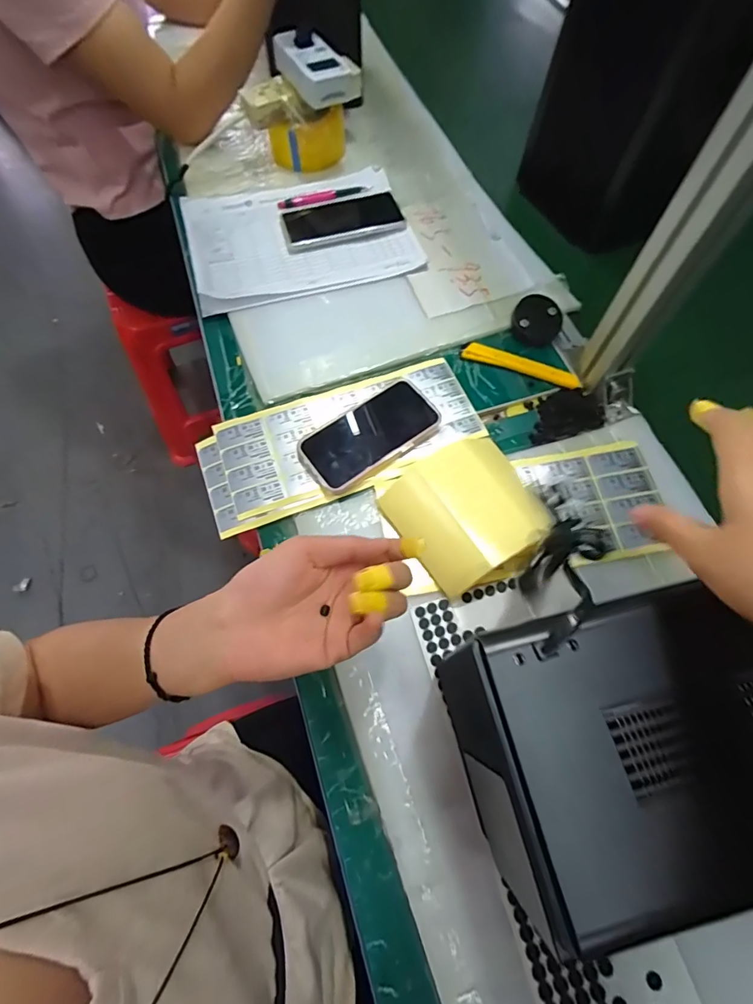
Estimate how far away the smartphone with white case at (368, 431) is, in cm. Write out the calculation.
Opposite edges: (309, 475), (428, 400)
Physical size ≈ 15.2 cm
Size in pixels = √((428 - 309)² + (475 - 400)²) = 141 px
Focal length ≈ 460 px
Depth = focal length · physical size / size in pixels = 460 · 15.2 / 141 = 49.6 cm
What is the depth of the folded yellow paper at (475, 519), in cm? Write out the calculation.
Opposite edges: (424, 457), (513, 575)
Physical size ≈ 14.3 cm
Size in pixels = √((513 - 424)² + (575 - 457)²) = 148 px
Depth = focal length · physical size / size in pixels = 460 · 14.3 / 148 = 44.4 cm
